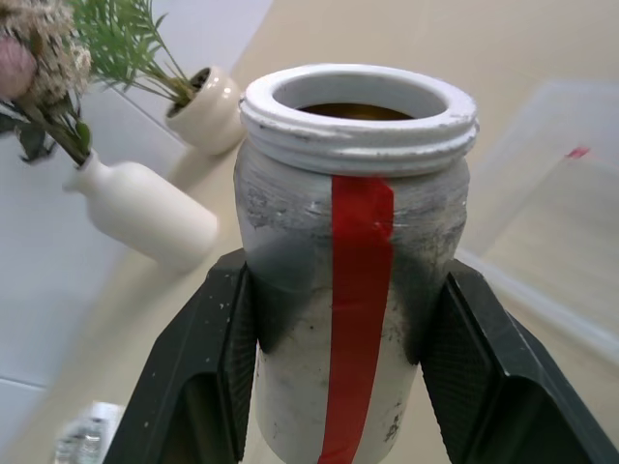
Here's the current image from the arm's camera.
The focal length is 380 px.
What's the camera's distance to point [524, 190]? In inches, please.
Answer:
about 8.5 in
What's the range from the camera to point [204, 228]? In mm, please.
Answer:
about 407 mm
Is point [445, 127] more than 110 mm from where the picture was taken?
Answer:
no
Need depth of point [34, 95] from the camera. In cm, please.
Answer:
about 31.3 cm
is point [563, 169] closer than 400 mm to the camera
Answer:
yes
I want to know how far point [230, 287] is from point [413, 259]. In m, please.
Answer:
about 0.034 m
